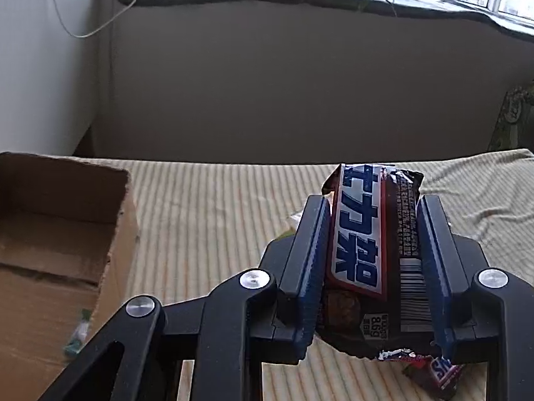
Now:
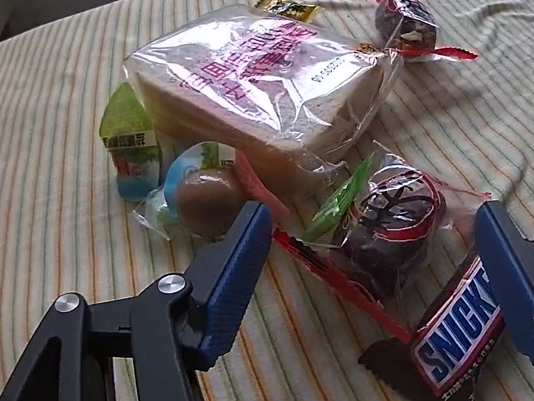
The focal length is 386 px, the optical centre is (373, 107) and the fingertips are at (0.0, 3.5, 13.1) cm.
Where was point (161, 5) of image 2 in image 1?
[277, 179]
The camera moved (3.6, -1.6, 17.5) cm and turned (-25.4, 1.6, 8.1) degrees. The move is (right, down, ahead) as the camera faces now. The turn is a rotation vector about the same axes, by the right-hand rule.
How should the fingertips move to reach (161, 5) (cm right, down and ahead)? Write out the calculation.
In image 1: (277, 179)
Lens distortion: too large to triangulate
Depth ≈ 25.5 cm
Right of the camera ≈ -16.1 cm
Down from the camera ≈ -7.8 cm
From the fingertips = (right, down, depth) - fingertips = (-16.1, -7.8, 25.5) - (0.0, 3.5, 13.1) = (-16.1, -11.3, 12.4) cm
Is that point where the fingertips would close? no
